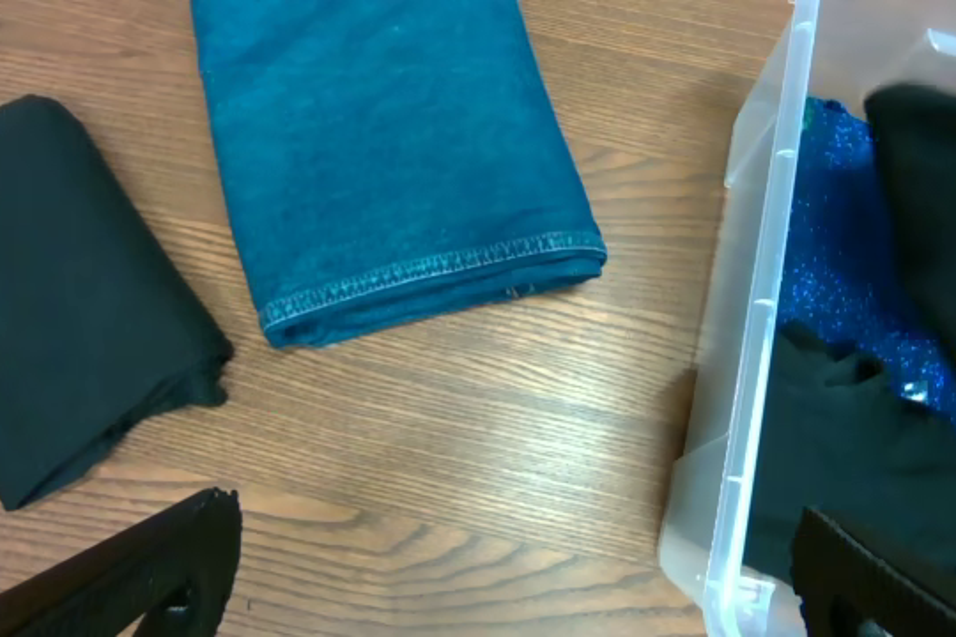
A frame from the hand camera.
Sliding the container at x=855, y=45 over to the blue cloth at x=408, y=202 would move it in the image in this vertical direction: down.
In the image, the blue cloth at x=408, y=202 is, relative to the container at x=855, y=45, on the left.
